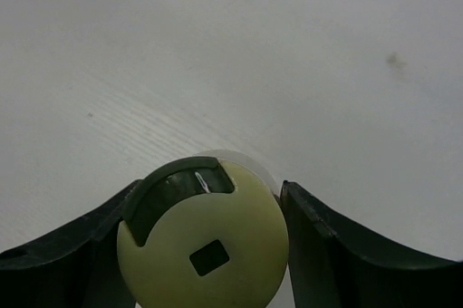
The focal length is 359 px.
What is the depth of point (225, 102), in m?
0.27
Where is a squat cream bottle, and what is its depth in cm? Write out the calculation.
Position in the image: (204, 263)
Opposite edges: (119, 266), (284, 224)
Apparent span = sqrt((284 - 119)^2 + (266 - 224)^2) = 170 px
True span: about 4.6 cm
Depth = focal length * true span / apparent span = 359 * 4.6 / 170 = 9.7 cm
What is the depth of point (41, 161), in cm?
25.9
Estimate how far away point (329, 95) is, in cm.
27.9
